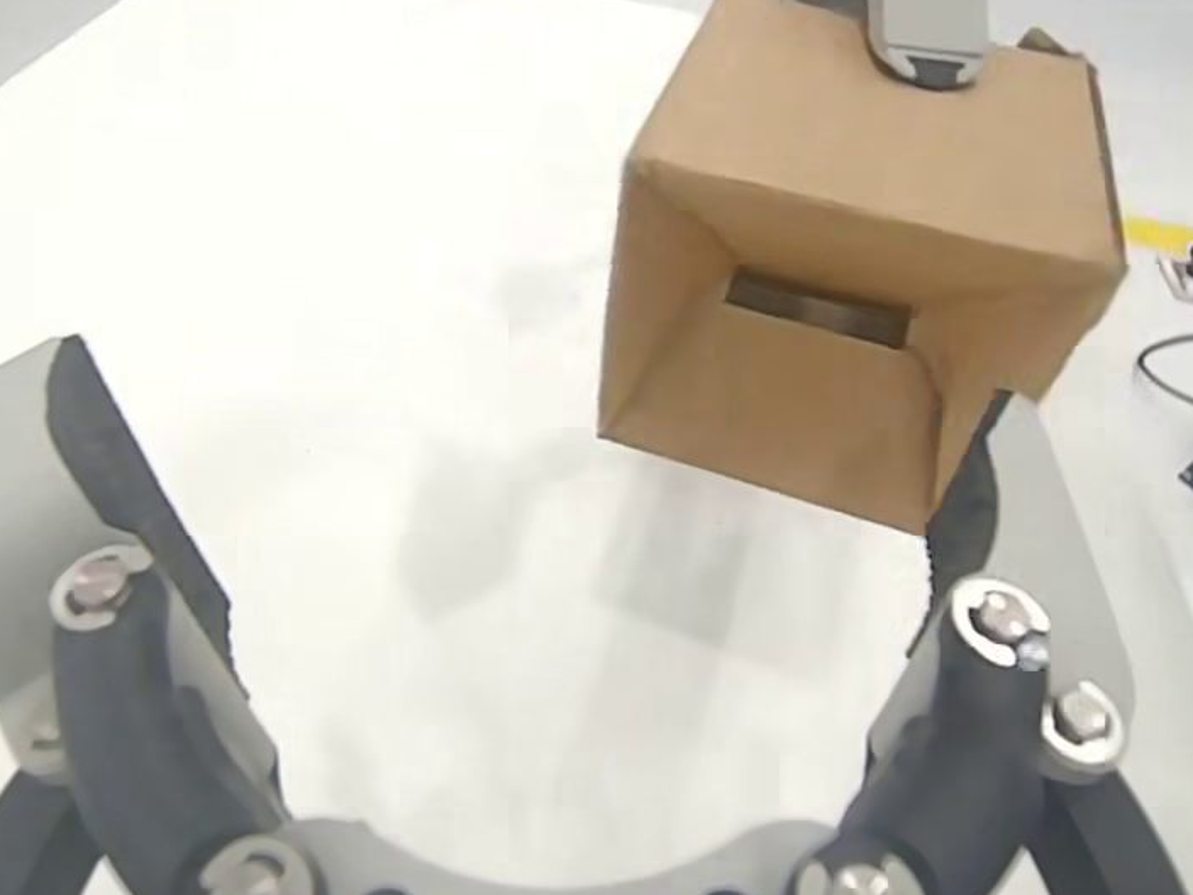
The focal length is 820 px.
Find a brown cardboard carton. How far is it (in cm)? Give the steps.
Location: (846, 255)
Edge pixels: (619, 226), (1106, 304)
Size in the image = sqrt((1106 - 619)**2 + (304 - 226)**2) = 493 px
Physical size ~ 8.2 cm
Distance from the camera = focal length * physical size / size in the image = 820 * 8.2 / 493 = 13.6 cm
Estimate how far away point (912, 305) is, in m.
0.15
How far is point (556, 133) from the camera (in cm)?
47.1
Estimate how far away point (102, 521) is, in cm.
8.4
